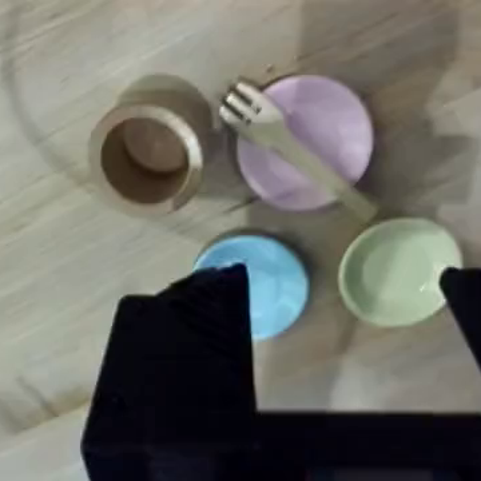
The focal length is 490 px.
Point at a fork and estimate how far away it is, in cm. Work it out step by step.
Location: (250, 112)
Edge pixels: (228, 93), (373, 218)
Size in the image = √((373 − 228)² + (218 − 93)²) = 191 px
Physical size ≈ 11.2 cm
Depth = focal length × physical size / size in the image = 490 × 11.2 / 191 = 28.7 cm
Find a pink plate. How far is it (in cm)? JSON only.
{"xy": [325, 111], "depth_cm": 28.0}
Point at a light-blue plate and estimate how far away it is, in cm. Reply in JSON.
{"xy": [257, 251], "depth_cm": 31.6}
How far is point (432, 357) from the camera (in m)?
0.36
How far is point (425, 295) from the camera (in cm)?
32.8
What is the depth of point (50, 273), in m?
0.33
